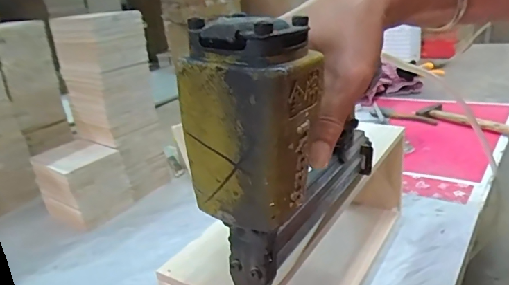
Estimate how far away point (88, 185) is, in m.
0.594
